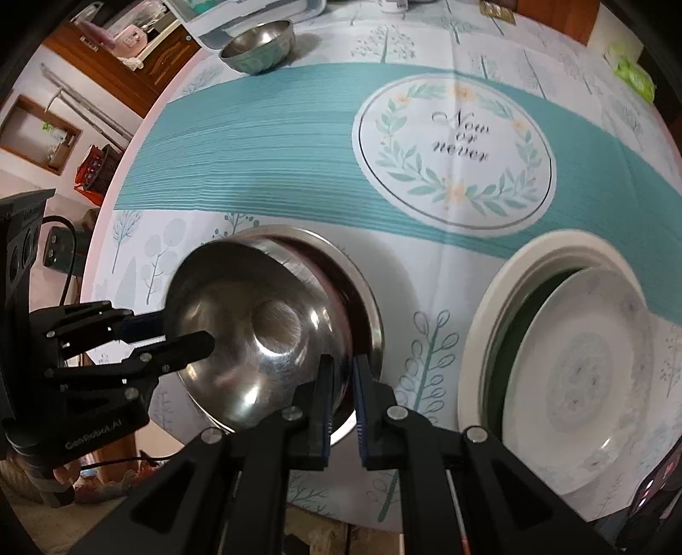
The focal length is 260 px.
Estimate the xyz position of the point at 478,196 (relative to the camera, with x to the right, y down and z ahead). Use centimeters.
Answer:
(11.2, -8.0, 18.3)

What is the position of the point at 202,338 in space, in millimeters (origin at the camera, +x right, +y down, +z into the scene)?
(-82, 26, 136)

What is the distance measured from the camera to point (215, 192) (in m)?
0.239

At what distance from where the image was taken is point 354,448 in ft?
0.589

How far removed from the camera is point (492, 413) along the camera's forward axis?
0.465 feet

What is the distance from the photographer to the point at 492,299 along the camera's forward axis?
15.5 centimetres

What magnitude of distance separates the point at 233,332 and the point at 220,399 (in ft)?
0.150

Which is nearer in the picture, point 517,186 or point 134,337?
point 134,337

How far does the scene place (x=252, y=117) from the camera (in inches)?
9.67

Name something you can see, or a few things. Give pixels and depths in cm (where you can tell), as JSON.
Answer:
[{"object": "wider bowl", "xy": [362, 290], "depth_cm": 14.0}, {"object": "white dish", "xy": [481, 308], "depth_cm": 15.7}, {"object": "white plate", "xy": [579, 376]}, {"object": "white storage bin", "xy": [239, 16]}]

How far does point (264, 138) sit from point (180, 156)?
0.461ft

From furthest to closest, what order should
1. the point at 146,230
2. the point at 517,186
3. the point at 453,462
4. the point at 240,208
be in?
the point at 146,230, the point at 240,208, the point at 517,186, the point at 453,462

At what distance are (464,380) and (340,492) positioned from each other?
140 mm

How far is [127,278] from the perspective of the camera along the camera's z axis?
26.1 cm

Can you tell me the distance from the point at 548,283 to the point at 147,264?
401 millimetres

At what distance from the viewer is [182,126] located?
0.921ft

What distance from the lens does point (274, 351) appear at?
0.157 m

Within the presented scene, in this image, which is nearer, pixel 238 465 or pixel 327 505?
pixel 238 465
